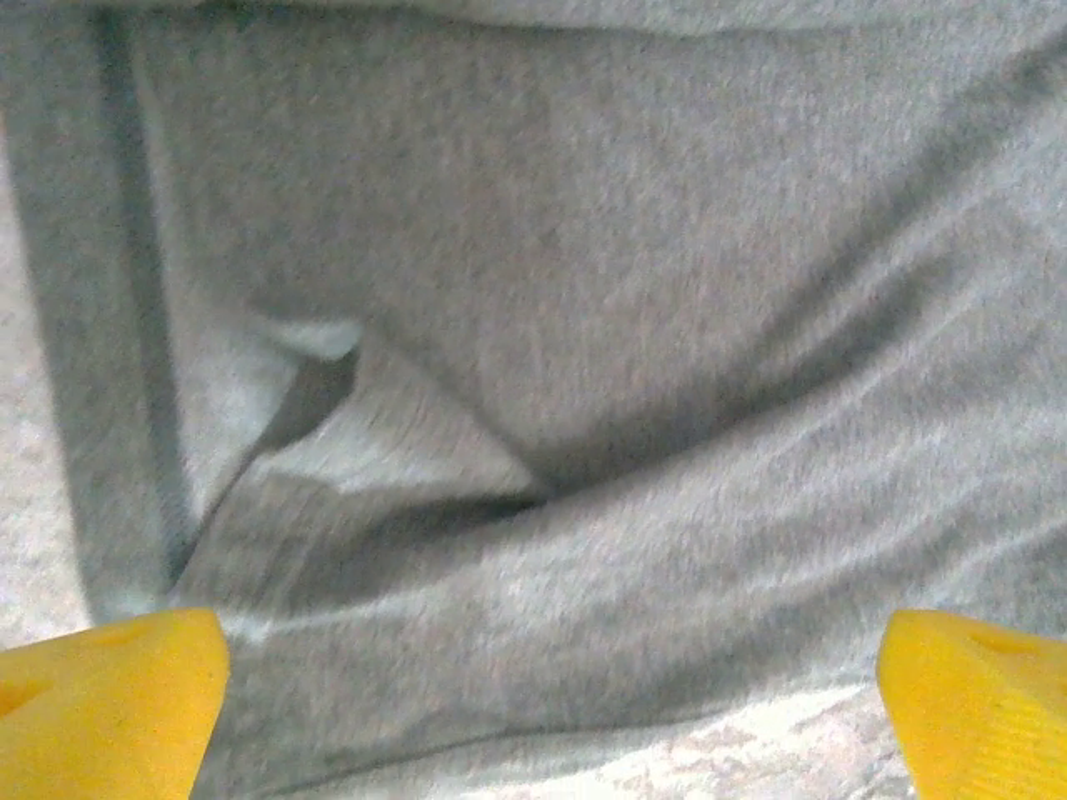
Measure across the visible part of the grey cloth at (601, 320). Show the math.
Real size ≈ 19.5 cm
Opposite edges: (598, 31), (607, 752)
Apparent size = √((607 − 598)² + (752 − 31)²) = 721 px
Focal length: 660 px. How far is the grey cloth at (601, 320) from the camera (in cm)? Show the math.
Distance = focal length × real size / apparent size = 660 × 19.5 / 721 = 17.9 cm
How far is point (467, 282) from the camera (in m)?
0.143
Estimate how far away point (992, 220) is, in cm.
19.8
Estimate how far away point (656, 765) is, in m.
0.208
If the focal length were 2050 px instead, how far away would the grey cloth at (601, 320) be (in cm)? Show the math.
Distance = focal length × real size / apparent size = 2050 × 19.5 / 721 = 55.4 cm
